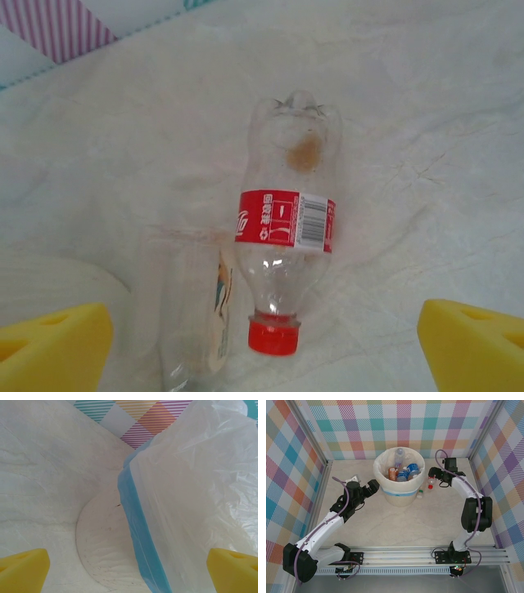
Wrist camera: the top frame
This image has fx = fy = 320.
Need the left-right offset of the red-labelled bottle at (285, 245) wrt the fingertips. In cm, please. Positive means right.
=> 1.3
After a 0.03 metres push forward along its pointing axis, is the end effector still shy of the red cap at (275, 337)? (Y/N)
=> Y
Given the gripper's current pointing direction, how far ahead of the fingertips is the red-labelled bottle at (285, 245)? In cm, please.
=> 8.0
